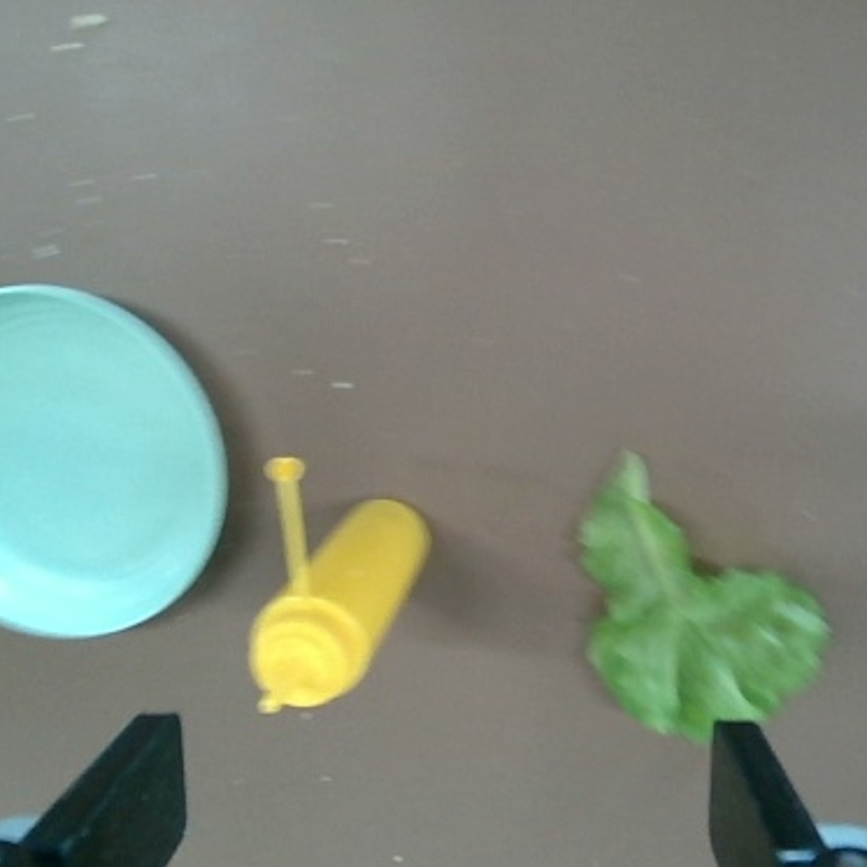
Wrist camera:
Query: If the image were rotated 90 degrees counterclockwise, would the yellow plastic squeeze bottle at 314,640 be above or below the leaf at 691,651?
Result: below
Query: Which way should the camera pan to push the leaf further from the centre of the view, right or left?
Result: left
